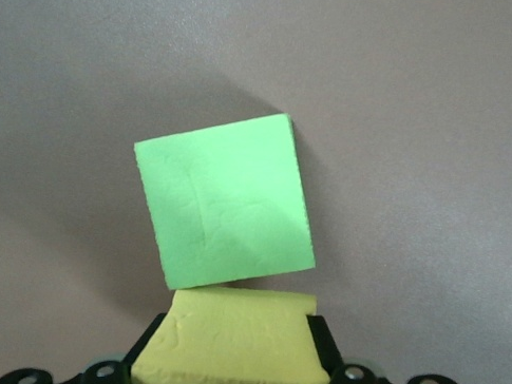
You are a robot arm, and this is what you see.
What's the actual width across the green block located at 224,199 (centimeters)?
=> 5.9
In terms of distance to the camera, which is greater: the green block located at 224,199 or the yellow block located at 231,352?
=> green block
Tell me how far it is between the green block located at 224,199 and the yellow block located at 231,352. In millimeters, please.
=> 56
